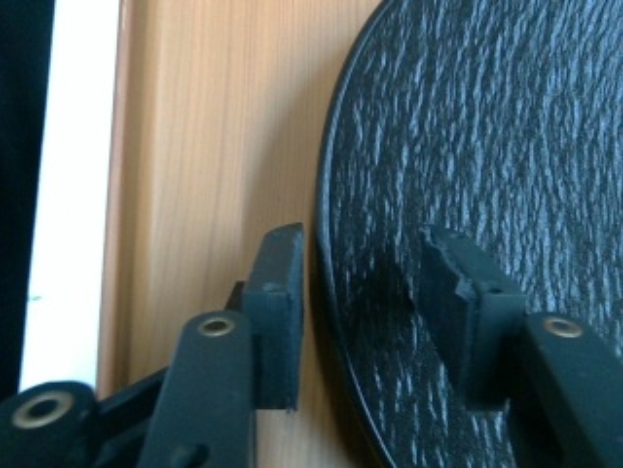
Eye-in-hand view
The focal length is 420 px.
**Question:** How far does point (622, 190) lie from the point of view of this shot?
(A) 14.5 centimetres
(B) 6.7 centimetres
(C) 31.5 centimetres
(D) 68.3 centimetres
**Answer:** (A) 14.5 centimetres

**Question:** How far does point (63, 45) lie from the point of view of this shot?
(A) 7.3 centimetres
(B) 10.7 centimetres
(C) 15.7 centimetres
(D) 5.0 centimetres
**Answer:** (B) 10.7 centimetres

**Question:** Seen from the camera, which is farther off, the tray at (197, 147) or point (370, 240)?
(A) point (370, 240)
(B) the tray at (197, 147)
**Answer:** (B) the tray at (197, 147)

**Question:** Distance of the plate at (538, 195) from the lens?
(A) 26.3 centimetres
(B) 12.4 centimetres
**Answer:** (B) 12.4 centimetres

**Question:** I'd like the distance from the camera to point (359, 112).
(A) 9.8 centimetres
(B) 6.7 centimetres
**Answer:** (A) 9.8 centimetres

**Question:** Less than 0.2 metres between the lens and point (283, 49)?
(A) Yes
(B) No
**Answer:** (A) Yes

